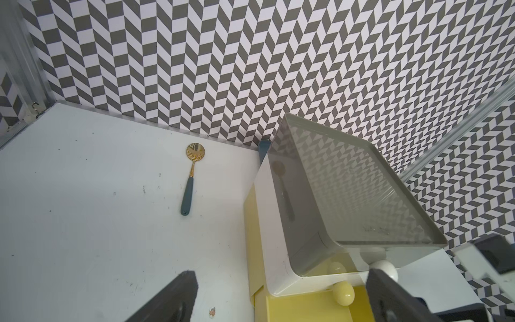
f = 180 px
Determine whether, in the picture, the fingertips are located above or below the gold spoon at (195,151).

In the picture, the fingertips are below the gold spoon at (195,151).

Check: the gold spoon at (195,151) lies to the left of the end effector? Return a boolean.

true

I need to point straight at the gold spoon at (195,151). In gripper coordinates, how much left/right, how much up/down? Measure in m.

Shift 0.185 metres to the left and 0.066 metres down.

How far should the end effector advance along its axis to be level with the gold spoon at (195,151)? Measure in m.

The gold spoon at (195,151): 0.343 metres.

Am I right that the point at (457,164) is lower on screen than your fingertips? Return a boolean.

False.

